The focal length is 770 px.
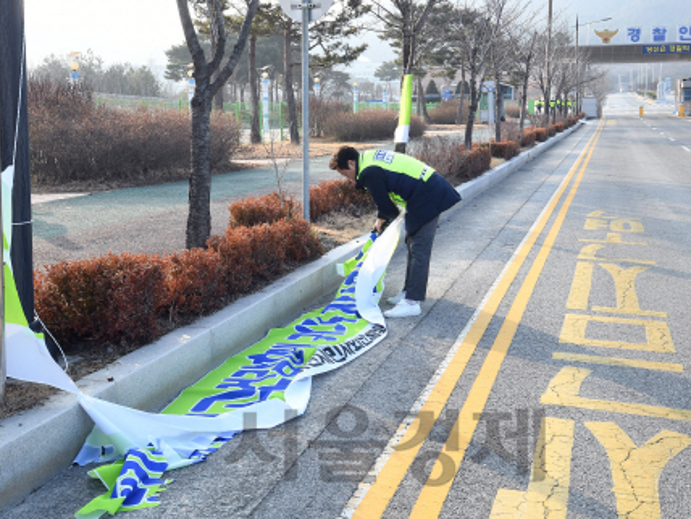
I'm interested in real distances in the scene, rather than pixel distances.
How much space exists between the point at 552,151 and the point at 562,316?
23114 millimetres

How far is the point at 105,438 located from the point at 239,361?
1381mm

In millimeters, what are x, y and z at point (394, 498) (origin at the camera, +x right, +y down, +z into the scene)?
(213, 1031, 3326)

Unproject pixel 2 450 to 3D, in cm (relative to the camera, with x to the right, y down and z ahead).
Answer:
(-143, 80, 331)

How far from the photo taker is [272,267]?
670 centimetres

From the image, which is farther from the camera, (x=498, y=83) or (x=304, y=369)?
(x=498, y=83)

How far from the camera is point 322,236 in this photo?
8.96 metres

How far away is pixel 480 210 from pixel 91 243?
6380 millimetres

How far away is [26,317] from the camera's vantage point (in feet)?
14.1

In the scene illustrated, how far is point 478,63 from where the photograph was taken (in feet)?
68.3

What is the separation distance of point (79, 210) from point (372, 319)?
6.70 m

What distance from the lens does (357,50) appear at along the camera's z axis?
117ft

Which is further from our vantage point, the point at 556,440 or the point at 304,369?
the point at 304,369

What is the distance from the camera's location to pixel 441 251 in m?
9.19

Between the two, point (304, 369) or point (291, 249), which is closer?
point (304, 369)

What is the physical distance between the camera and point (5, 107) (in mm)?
4318

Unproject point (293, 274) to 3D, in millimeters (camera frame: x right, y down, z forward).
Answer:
(-462, 129, 6876)

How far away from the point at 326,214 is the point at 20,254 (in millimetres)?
6038

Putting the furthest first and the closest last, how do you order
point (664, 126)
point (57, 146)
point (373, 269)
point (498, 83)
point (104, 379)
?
1. point (664, 126)
2. point (498, 83)
3. point (57, 146)
4. point (373, 269)
5. point (104, 379)

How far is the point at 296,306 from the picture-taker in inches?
258

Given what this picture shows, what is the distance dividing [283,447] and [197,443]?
431 millimetres

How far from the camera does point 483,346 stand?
5.46m

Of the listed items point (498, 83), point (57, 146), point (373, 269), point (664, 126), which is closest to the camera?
point (373, 269)
